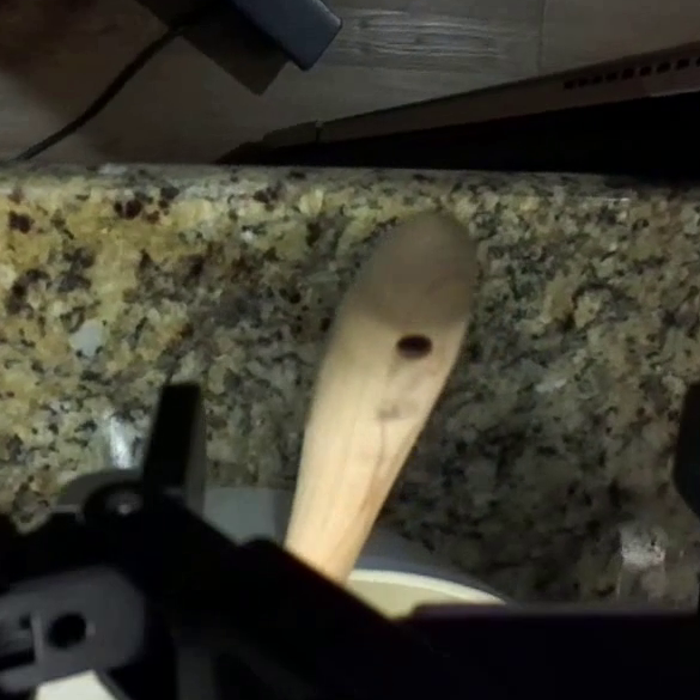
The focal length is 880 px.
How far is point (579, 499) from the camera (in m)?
0.369
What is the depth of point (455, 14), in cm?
122.5
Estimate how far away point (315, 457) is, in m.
0.172
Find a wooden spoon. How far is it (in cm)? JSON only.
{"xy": [402, 315], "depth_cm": 14.1}
